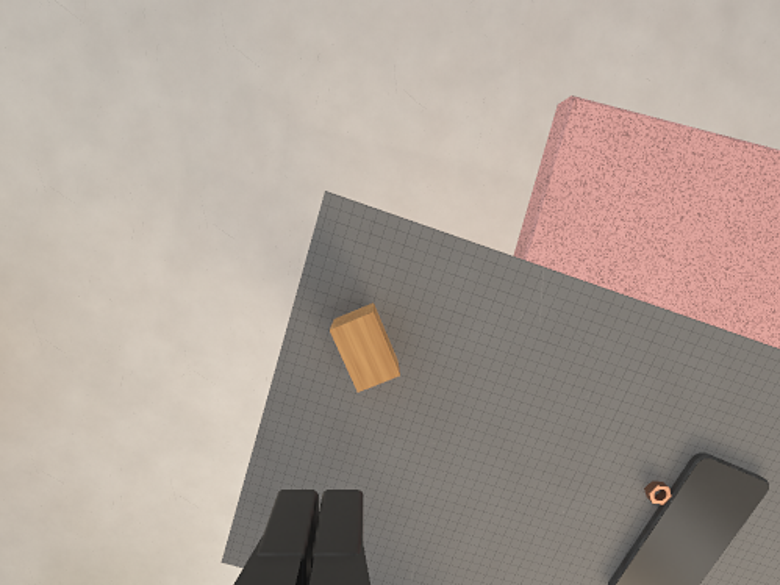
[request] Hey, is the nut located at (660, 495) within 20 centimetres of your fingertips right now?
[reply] no
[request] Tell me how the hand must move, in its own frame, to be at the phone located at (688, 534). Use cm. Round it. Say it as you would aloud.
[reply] right by twenty-eight centimetres, down by eighteen centimetres, forward by twenty-five centimetres
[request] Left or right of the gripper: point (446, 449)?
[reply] right
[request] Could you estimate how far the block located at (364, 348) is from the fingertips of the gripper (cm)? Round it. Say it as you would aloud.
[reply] twenty-two centimetres
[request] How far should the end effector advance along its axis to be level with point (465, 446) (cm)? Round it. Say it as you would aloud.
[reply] twenty-six centimetres
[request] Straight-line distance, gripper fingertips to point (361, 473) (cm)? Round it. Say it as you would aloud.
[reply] twenty-nine centimetres
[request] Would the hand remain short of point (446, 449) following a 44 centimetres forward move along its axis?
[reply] no
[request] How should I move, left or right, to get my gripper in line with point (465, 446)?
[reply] right
